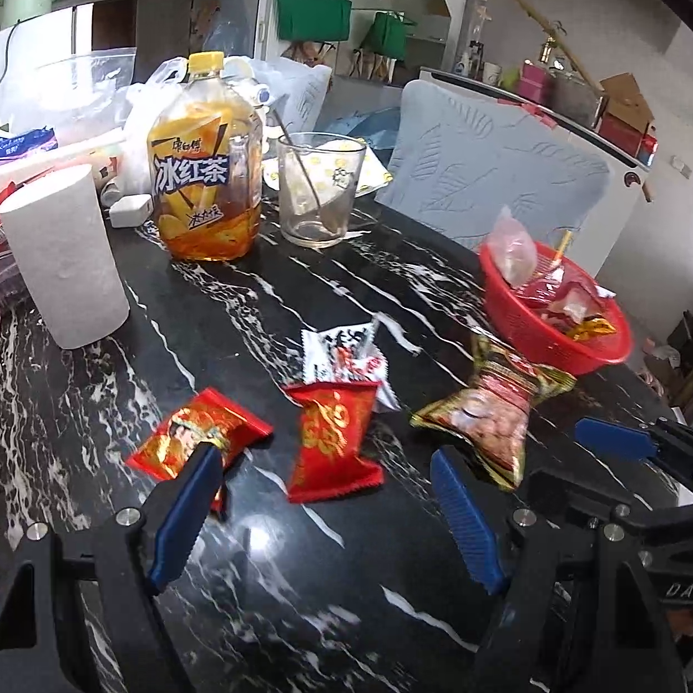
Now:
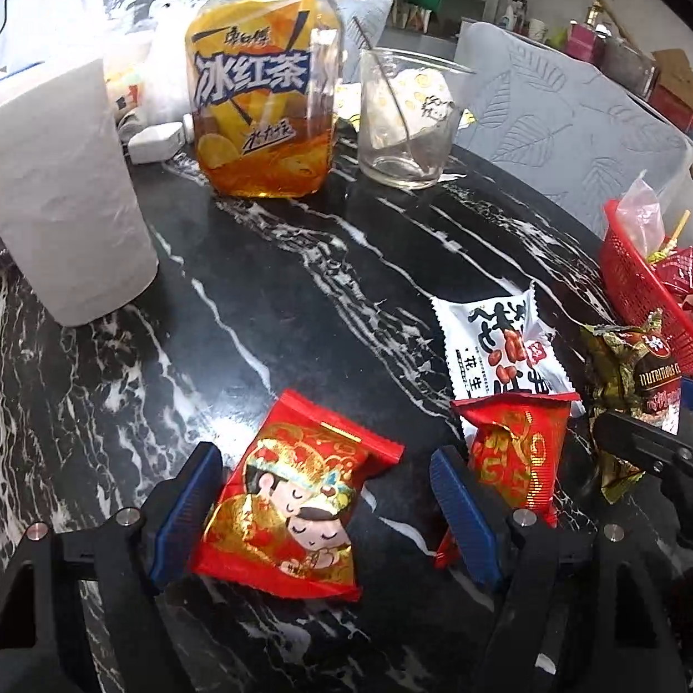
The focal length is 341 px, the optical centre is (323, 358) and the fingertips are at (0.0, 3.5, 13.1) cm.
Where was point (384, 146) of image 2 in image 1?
[305, 212]
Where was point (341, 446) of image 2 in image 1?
[227, 416]
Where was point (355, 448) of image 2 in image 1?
[235, 419]
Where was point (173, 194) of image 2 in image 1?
[143, 254]
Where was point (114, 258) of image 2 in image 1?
[100, 304]
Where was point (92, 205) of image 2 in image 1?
[87, 267]
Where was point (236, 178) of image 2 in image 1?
[185, 247]
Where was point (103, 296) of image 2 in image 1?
[92, 330]
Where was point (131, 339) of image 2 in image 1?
[109, 358]
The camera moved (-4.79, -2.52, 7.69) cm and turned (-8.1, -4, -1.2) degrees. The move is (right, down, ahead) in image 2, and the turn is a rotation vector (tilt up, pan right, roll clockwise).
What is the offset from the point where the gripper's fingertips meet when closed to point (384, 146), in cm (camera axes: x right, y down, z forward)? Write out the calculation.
In image 1: (305, 212)
Lens distortion: too large to triangulate
Depth: about 21.2 cm
Right of the camera: about 4.5 cm
Down from the camera: about -15.5 cm
Offset = (right, down, depth) - fingertips = (4.5, -15.5, 21.2) - (0.0, 3.5, 13.1) = (4.5, -19.0, 8.1) cm
If I closed now, would that point be between the fingertips? no
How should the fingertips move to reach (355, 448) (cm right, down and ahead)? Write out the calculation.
In image 1: (235, 419)
Lens distortion: small
With the camera's turn undone = (235, 419) rotated by (8.1, 4, 1.2) degrees = (260, 368)
Shift in x = 260 - 355 = -95 px
Pixels from centre = 260 - 323 = -63 px
Depth = (focal length * move right - pixels from centre * move ahead) / shift = (341 * (-4.79) - (-63) * 7.69) / (-95) = (-1633.39 - (-484.47)) / (-95) = -1148.92 / (-95) = 12.1 cm
Right of the camera = (x - centre x) * depth / focal length = (355 - 323) * 12.1 / 341 = 1.1 cm
Down from the camera = (y - centre y) * depth / focal length = (448 - 358) * 12.1 / 341 = 3.2 cm
Offset = (right, down, depth) - fingertips = (1.1, 3.2, 12.1) - (0.0, 3.5, 13.1) = (1.1, -0.3, -1.0) cm
If I closed now, would that point be between the fingertips? yes
